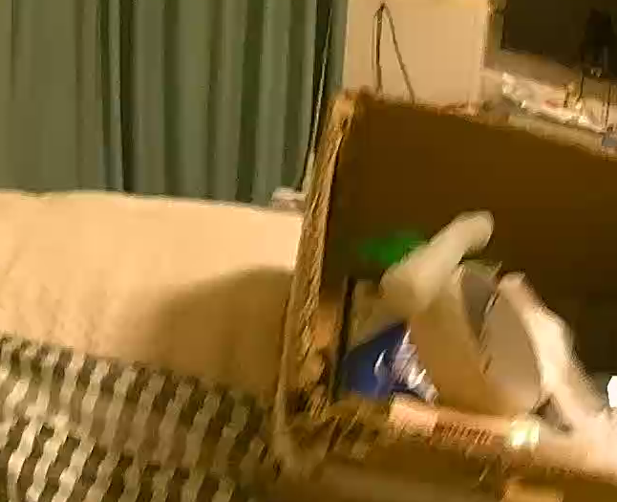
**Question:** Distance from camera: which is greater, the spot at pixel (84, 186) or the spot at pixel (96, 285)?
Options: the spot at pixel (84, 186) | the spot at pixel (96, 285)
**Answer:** the spot at pixel (84, 186)

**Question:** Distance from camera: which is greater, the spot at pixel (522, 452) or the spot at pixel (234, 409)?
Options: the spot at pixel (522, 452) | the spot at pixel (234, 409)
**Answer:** the spot at pixel (234, 409)

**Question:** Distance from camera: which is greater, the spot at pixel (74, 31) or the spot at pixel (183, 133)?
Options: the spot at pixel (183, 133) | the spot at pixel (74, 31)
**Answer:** the spot at pixel (183, 133)

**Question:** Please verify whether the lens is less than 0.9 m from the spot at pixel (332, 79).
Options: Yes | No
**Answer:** No

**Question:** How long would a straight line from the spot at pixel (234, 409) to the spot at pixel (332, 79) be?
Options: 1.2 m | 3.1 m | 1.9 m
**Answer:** 1.9 m

